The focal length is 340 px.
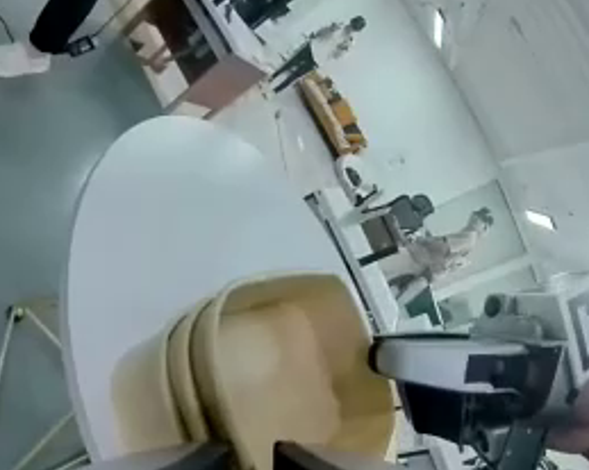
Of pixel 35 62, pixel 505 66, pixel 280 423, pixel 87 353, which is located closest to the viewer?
pixel 87 353

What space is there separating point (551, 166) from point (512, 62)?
4.452 ft

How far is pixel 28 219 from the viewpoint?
2.501ft

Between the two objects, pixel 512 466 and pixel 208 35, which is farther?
pixel 208 35

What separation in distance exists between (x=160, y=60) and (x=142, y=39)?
0.172m

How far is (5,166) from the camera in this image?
0.751 meters

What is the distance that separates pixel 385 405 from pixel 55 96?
52.57 inches

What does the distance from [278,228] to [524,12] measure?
4012 millimetres

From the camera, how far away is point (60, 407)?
0.613 meters

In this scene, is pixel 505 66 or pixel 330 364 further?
pixel 505 66

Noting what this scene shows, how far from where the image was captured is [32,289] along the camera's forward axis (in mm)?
699

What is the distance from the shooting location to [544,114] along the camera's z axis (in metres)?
3.574

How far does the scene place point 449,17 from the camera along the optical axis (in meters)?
4.520

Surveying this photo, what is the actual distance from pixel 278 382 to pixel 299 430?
3.1 cm

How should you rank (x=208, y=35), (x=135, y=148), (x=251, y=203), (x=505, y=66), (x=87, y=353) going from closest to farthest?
1. (x=87, y=353)
2. (x=135, y=148)
3. (x=251, y=203)
4. (x=208, y=35)
5. (x=505, y=66)

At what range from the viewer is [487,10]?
11.413 feet

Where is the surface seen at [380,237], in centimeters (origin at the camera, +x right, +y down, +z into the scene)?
(88.1, 1.5, 351.7)

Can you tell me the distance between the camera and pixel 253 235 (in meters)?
0.347

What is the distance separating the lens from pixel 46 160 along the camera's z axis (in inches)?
34.76

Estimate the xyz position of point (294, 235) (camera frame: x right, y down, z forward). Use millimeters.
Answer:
(0, 0, 456)

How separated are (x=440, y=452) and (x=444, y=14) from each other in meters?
5.522

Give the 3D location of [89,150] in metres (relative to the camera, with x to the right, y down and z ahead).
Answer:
(-0.690, -0.308, 1.056)

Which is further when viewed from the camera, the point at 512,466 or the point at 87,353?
the point at 512,466
